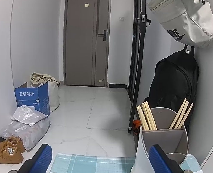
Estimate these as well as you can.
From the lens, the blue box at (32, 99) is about 109 centimeters away.
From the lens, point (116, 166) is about 30 centimeters away.
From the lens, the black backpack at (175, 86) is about 41 centimeters away.
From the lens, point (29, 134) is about 82 centimeters away.
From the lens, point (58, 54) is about 232 centimeters away.
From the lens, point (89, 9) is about 213 centimeters away.
